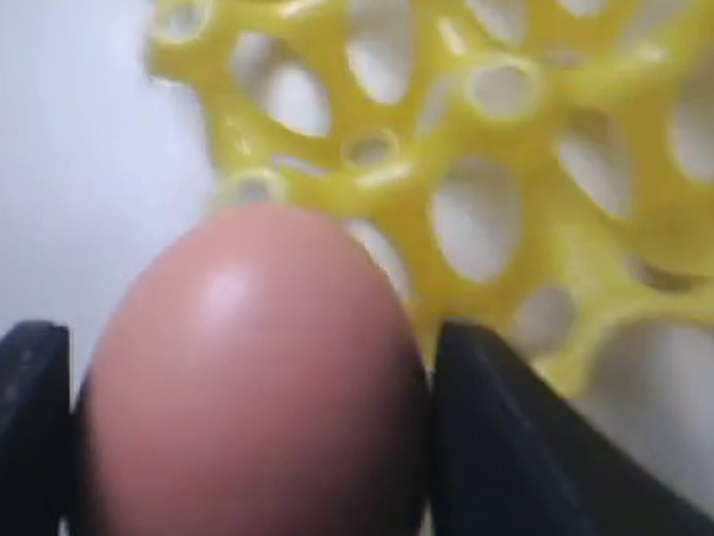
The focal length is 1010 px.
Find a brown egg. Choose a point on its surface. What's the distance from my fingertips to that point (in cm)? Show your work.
Where the fingertips would meet: pixel (257, 394), depth ≈ 12.0 cm
Brown egg: pixel (253, 467), depth ≈ 10.3 cm
Ahead = object depth - fingertip depth = 10.3 - 12.0 = -1.7 cm
Right of the fingertips ≈ 0.0 cm
Down from the fingertips ≈ 0.3 cm
Distance = √(ahead² + right² + down²) = √((-1.7)² + 0.0² + 0.3²) = 1.7 cm
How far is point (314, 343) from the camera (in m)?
0.109
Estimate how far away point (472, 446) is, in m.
0.102
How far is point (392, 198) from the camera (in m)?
0.195
